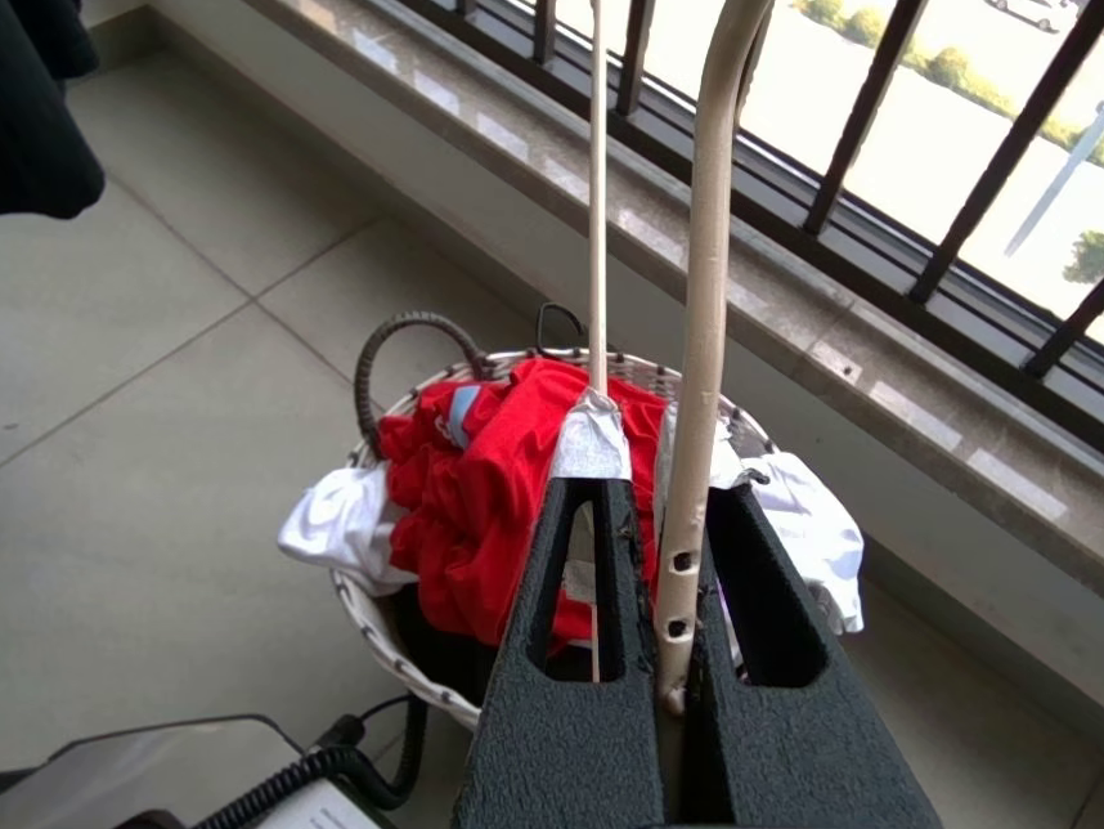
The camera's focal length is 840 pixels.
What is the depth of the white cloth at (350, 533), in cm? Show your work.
Physical span ≈ 8.3 cm
Edges: (281, 547), (392, 526)
Apparent span = √((392 − 281)² + (547 − 526)²) = 113 px
Depth = focal length × physical span / apparent span = 840 × 8.3 / 113 = 61.7 cm
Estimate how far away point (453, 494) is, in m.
0.583
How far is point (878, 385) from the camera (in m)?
0.816
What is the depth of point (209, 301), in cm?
116.2
